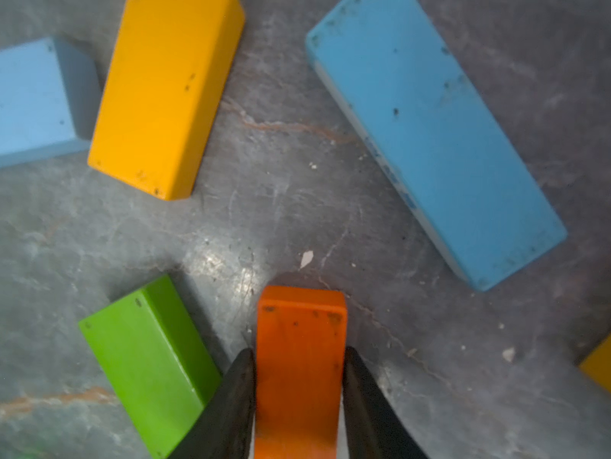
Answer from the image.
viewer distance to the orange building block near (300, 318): 3.2 inches
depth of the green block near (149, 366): 3.5 inches
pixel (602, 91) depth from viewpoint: 3.2 inches
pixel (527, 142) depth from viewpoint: 3.3 inches
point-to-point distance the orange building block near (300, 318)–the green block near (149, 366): 2.2 inches
